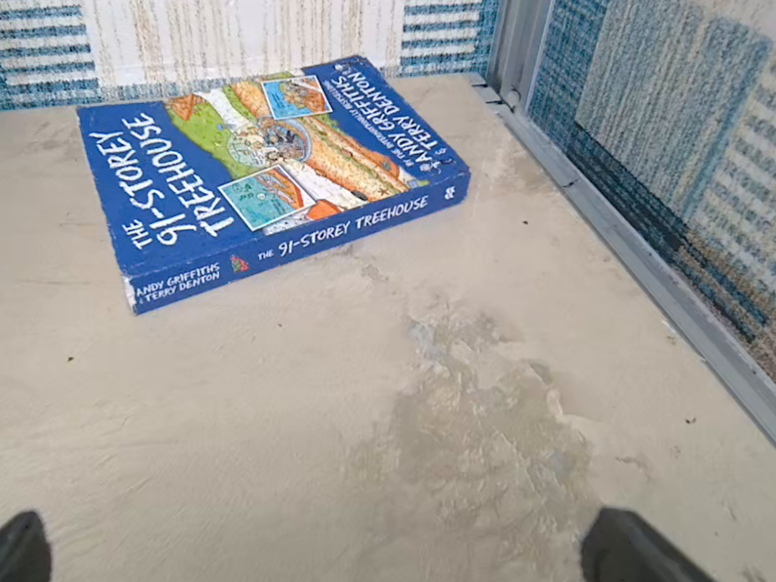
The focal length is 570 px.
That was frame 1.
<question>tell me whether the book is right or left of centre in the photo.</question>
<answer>left</answer>
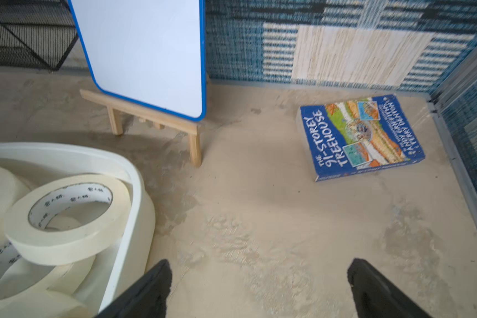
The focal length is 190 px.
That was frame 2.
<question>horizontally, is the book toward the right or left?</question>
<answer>right</answer>
